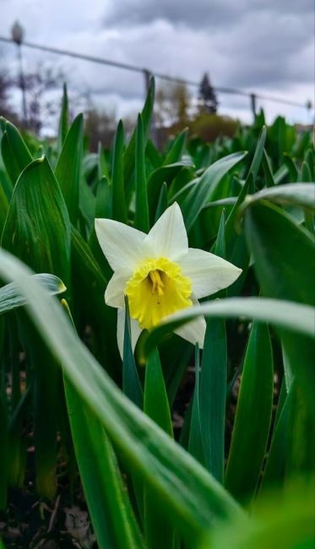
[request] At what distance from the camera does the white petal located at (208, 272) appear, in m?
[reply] Depth: 0.524 meters.
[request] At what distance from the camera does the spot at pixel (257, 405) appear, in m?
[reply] Depth: 0.456 meters.
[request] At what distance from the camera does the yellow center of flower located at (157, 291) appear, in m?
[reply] Depth: 0.527 meters.
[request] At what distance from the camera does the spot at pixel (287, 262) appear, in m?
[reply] Depth: 0.344 meters.
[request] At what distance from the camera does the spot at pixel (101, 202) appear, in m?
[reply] Depth: 0.635 meters.
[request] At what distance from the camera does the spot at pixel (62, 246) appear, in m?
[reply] Depth: 0.542 meters.
